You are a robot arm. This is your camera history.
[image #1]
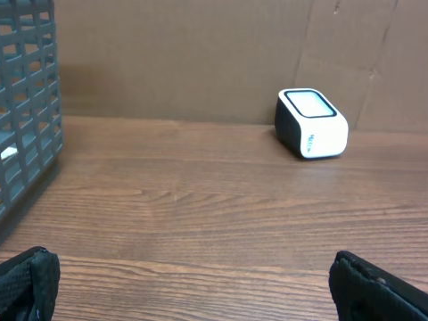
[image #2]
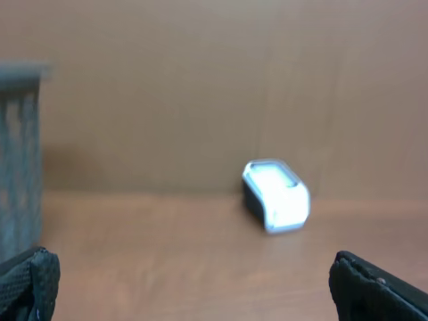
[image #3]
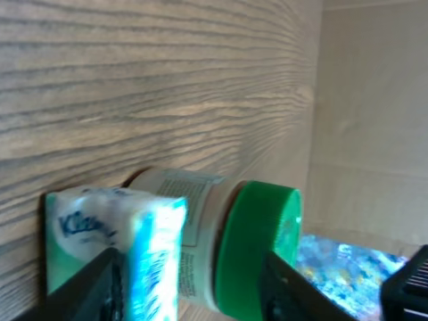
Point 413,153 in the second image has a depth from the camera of 69 centimetres.
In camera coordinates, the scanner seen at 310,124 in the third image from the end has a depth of 48 centimetres.
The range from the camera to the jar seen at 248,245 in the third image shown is 12 centimetres.
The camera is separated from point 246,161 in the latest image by 33 centimetres.
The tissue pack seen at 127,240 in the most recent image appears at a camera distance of 9 centimetres.
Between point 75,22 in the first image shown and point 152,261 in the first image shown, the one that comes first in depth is point 152,261 in the first image shown.
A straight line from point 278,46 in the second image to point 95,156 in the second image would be 45 centimetres long.
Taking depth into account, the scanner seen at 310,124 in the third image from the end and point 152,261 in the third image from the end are 33 centimetres apart.
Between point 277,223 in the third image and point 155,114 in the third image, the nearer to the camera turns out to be point 277,223 in the third image.
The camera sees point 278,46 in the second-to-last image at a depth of 58 centimetres.
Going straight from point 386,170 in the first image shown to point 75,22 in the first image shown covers 62 centimetres.
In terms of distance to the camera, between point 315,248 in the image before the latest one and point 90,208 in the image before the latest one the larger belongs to point 90,208 in the image before the latest one.
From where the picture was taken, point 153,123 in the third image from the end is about 60 centimetres away.
